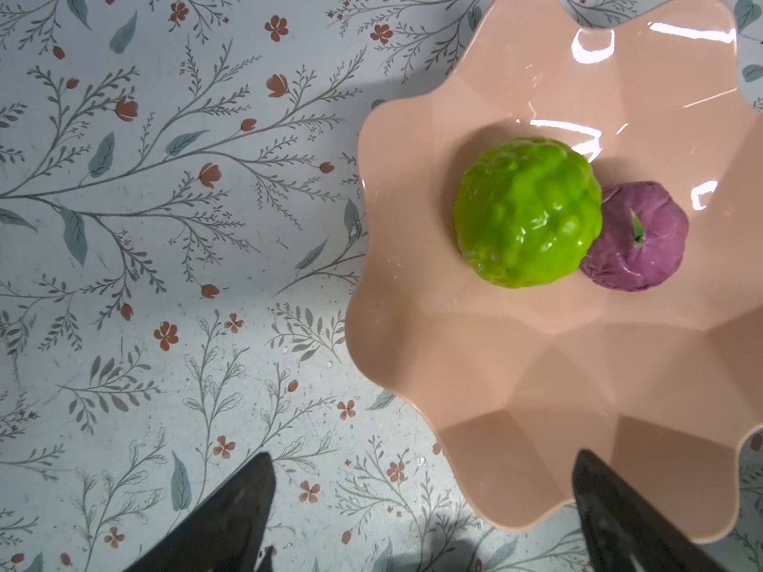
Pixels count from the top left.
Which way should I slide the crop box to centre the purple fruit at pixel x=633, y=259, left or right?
right
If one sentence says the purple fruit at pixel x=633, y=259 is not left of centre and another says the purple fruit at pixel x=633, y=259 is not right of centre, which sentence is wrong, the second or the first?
the second
